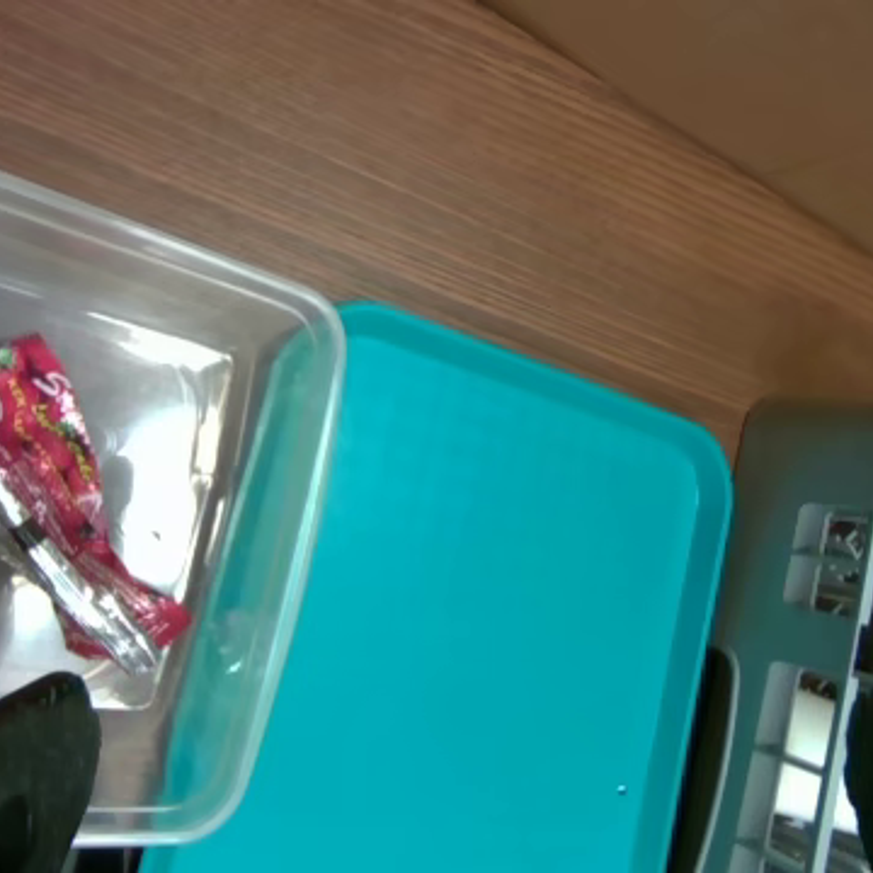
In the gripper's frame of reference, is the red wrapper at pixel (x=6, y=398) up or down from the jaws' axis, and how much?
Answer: 4.1 centimetres down
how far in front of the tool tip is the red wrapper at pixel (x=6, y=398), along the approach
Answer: 19.3 centimetres
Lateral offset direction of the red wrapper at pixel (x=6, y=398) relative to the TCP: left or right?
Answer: left
